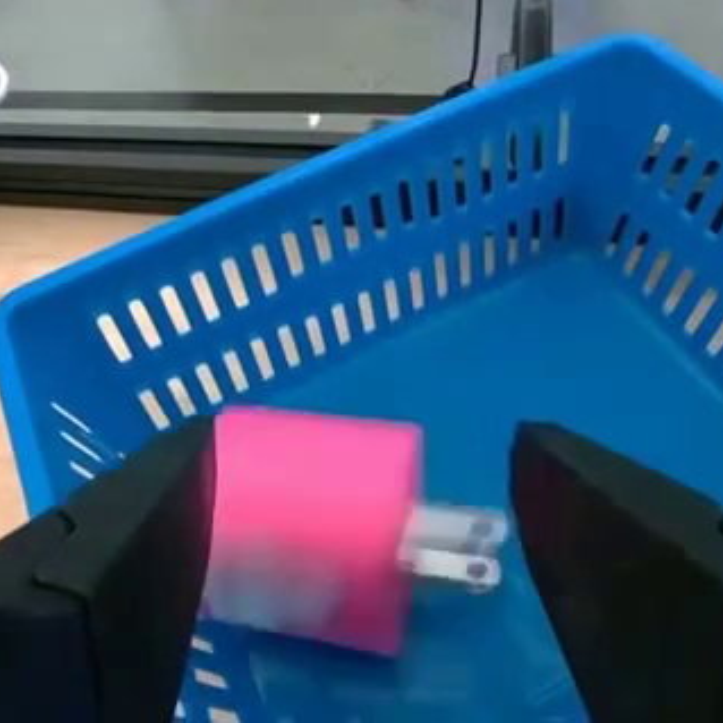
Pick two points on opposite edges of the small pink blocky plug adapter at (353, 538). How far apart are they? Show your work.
Physical size ≈ 4.1 cm
Edge pixels: (343, 647), (365, 419)
Apparent size = sqrt((365 - 343)^2 + (647 - 419)^2) = 229 px
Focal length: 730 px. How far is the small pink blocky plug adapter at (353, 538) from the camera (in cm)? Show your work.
Depth = focal length * physical size / apparent size = 730 * 4.1 / 229 = 13.1 cm
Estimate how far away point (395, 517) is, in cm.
12.2
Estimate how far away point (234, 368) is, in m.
0.189
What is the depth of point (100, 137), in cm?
23.6
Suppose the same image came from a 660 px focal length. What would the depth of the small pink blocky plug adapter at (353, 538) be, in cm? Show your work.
Depth = focal length * physical size / apparent size = 660 * 4.1 / 229 = 11.8 cm
